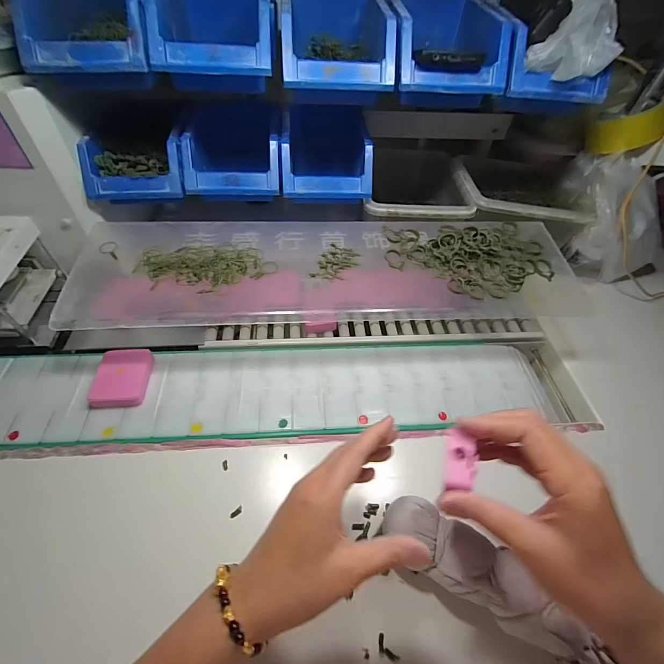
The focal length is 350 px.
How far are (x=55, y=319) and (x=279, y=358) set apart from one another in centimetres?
24.5

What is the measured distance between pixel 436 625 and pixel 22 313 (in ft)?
1.909

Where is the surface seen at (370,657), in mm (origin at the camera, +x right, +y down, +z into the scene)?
(32, 265, 285)

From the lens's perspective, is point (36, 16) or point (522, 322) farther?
point (522, 322)

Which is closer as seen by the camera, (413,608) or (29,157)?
(413,608)

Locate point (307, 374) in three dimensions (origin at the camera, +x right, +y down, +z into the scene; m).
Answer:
(-0.031, 0.053, 0.444)

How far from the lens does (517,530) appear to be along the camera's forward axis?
21.1cm

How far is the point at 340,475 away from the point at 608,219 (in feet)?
1.825

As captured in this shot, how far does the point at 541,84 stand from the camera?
0.408 meters

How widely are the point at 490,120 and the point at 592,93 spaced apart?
195 mm

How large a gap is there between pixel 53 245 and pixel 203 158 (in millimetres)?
247

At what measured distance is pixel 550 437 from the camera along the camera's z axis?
0.213 m

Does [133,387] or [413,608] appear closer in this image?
[413,608]

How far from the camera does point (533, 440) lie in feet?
0.705

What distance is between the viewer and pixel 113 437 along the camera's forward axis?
381 mm

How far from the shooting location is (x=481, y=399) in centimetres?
43.3

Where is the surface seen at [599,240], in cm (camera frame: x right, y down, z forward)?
(41.1, -14.0, 53.9)

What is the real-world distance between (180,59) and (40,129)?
0.188 meters

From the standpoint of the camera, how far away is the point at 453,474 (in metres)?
0.236

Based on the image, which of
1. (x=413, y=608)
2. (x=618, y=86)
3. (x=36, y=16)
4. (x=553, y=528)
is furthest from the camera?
(x=618, y=86)

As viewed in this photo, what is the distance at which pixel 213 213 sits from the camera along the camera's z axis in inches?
28.20

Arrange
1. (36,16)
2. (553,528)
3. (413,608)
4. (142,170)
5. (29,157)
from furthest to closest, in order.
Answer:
1. (142,170)
2. (29,157)
3. (36,16)
4. (413,608)
5. (553,528)

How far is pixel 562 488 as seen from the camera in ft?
0.654
